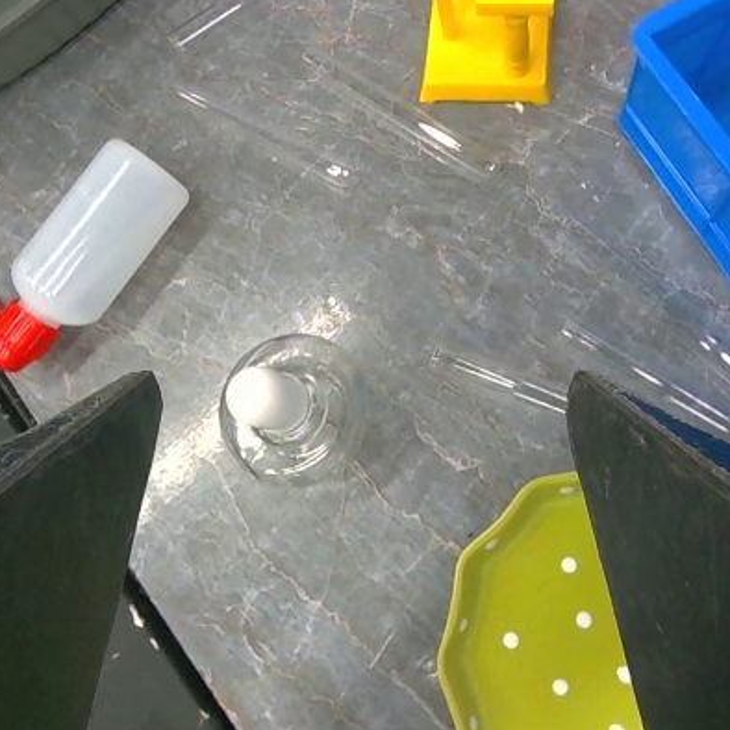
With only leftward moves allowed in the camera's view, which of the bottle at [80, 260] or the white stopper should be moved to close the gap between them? the white stopper
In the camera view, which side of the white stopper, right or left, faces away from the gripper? left
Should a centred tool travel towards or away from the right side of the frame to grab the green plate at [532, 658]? towards
